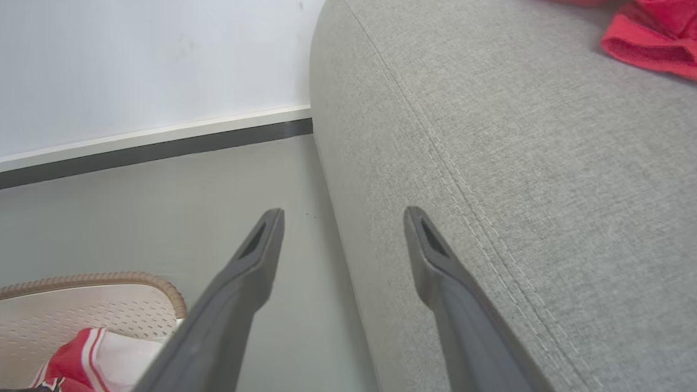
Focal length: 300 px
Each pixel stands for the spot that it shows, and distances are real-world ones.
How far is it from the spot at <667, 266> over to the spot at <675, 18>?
About 152mm, straight-line.
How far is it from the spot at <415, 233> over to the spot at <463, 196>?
About 71mm, straight-line.
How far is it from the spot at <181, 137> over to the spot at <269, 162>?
About 168mm, straight-line.
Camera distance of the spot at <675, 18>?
It's about 159mm away.
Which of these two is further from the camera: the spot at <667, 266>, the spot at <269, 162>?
The more distant is the spot at <269, 162>.
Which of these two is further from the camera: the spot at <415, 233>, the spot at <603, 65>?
The spot at <603, 65>, it's more distant.
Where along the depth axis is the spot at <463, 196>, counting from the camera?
Looks like 156mm.
